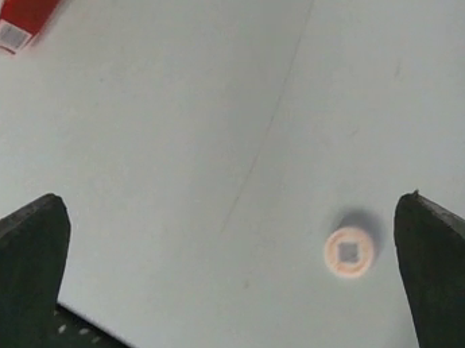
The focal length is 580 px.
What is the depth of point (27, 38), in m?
0.45
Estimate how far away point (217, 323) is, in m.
0.37
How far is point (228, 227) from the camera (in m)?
0.38
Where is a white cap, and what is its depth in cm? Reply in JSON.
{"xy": [348, 250], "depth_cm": 34.3}
